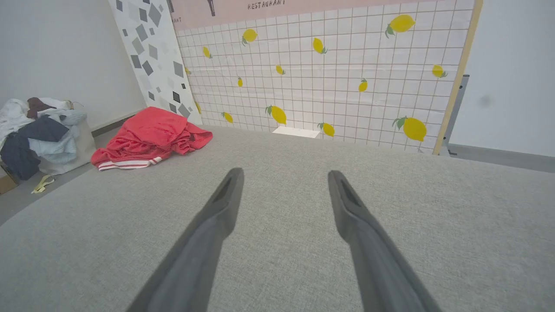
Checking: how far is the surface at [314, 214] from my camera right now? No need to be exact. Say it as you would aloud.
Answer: Eleven inches
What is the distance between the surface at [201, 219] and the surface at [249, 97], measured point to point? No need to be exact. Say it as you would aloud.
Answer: Forty-two inches
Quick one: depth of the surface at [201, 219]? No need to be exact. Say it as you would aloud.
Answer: Three inches
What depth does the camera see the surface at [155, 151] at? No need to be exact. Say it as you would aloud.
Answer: Seventeen inches
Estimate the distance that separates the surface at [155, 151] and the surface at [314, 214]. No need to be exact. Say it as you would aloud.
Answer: Thirteen inches
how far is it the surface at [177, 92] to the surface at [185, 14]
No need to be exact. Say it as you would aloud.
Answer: Eighteen inches
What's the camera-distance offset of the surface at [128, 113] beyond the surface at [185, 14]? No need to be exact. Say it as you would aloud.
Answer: Thirty-one inches
